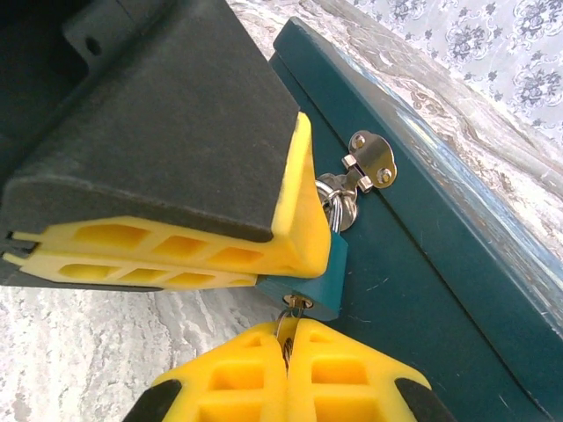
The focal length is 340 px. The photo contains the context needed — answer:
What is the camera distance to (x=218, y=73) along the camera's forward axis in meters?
0.063

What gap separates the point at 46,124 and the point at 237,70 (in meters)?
0.036

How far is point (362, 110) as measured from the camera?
13.0cm

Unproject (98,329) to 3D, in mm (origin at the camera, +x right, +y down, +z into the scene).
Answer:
(-87, 56, 160)

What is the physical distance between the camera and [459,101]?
0.437 m

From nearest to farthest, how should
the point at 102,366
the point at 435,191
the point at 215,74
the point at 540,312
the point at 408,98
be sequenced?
the point at 215,74 < the point at 540,312 < the point at 435,191 < the point at 102,366 < the point at 408,98

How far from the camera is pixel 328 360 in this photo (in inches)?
2.83

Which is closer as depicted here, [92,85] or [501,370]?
[92,85]

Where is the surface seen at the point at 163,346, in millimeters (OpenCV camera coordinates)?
(-57, 65, 163)

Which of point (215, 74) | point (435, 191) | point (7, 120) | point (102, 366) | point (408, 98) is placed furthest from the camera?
point (408, 98)

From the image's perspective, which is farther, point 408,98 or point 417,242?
point 408,98

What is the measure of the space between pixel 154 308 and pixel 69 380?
1.75 inches

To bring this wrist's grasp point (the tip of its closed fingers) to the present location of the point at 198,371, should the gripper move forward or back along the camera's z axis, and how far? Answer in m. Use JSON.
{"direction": "back", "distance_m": 0.026}

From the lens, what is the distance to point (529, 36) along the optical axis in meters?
0.439

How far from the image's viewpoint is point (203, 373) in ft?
0.220

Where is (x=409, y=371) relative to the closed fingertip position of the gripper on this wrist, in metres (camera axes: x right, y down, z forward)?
(0.023, -0.004, -0.028)

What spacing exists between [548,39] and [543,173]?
18.5 cm

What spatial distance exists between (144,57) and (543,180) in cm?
43.8

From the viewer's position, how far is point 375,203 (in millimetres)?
124

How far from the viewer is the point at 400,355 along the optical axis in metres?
0.109

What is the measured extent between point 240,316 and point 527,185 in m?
0.334

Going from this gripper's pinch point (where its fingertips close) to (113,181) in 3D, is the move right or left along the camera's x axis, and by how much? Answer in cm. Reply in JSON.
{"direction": "left", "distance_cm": 2.4}

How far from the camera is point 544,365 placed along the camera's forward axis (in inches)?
3.23

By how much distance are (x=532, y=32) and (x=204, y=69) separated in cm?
54.1

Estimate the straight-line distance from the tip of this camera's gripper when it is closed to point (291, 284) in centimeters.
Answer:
1.5

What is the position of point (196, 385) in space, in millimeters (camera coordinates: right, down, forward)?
(-16, 32, 63)
